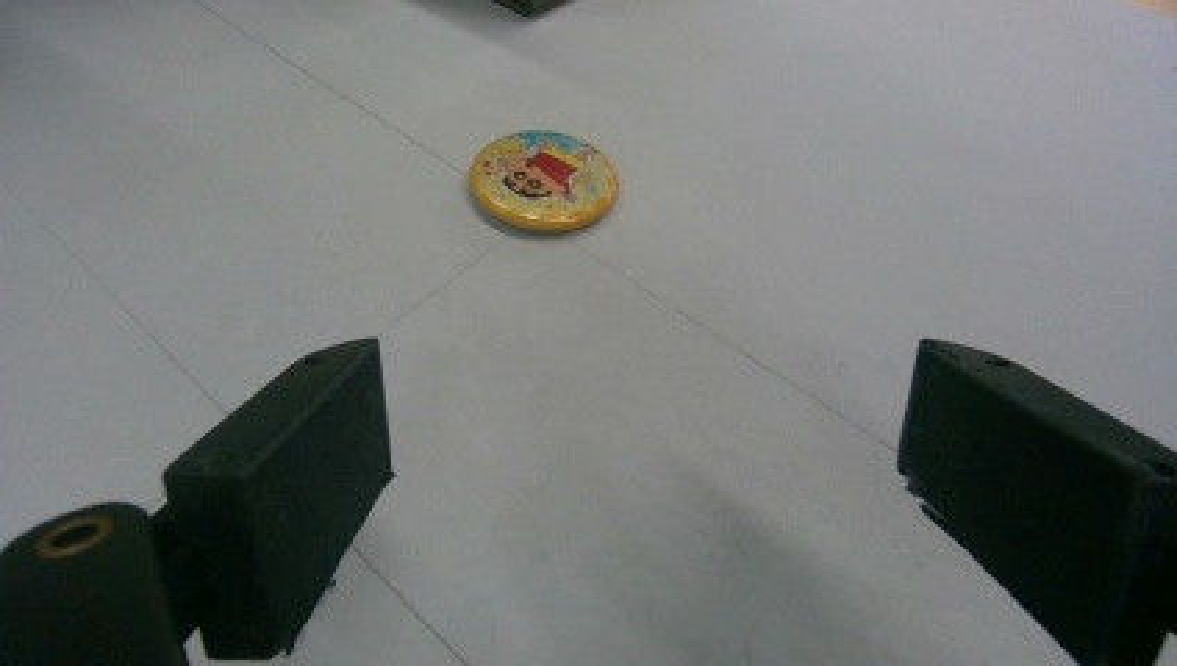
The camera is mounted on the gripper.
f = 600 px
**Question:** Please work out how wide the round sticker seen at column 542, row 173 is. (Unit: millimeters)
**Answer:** 43

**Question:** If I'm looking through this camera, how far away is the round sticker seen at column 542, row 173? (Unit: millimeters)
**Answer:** 176

